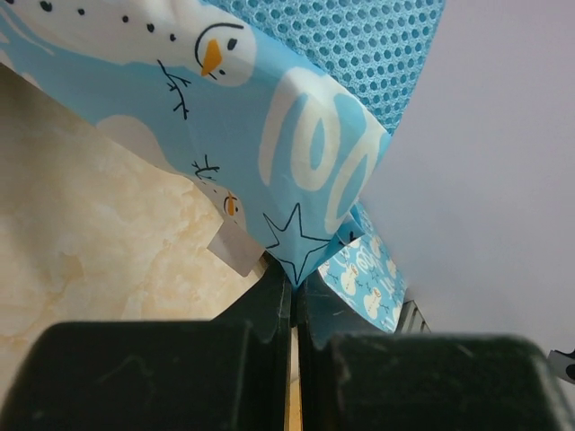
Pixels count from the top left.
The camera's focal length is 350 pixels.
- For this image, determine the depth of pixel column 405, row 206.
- 62.1 centimeters
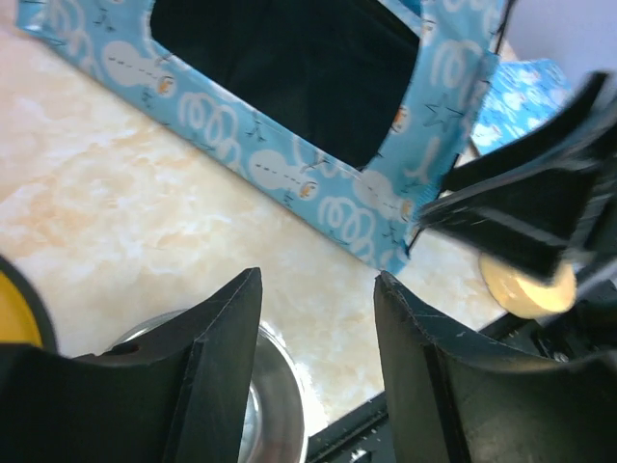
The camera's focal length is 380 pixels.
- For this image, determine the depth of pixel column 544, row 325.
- 42.8 centimeters
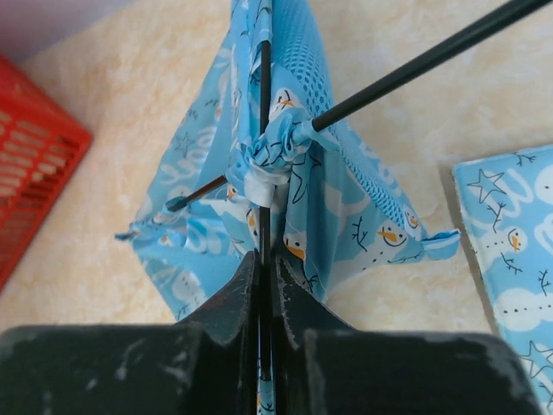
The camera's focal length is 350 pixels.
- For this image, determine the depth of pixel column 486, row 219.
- 29.0 centimeters
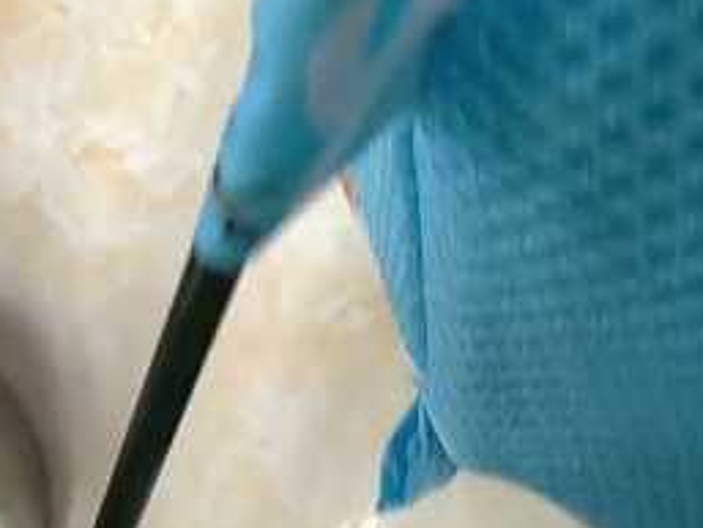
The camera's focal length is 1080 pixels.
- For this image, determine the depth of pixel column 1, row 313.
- 34.6 centimeters
